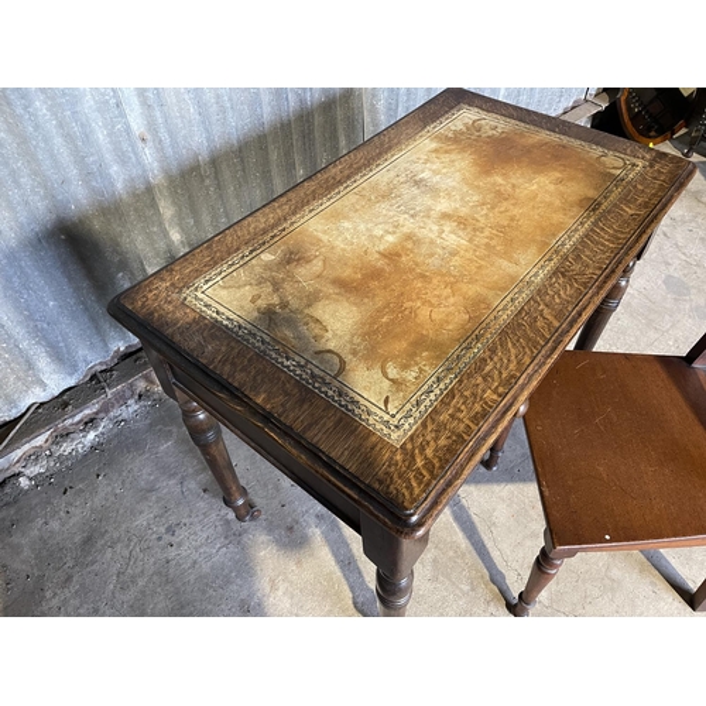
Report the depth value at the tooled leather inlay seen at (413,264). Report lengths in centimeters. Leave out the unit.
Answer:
119.8
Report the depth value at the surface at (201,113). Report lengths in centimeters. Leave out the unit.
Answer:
158.8
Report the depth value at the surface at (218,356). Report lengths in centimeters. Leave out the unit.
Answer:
107.3
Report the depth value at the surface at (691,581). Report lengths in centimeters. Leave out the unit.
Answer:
152.0
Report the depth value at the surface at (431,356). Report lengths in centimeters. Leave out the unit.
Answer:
106.3
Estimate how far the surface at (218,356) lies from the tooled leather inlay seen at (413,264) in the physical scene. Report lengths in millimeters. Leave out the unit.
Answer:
342
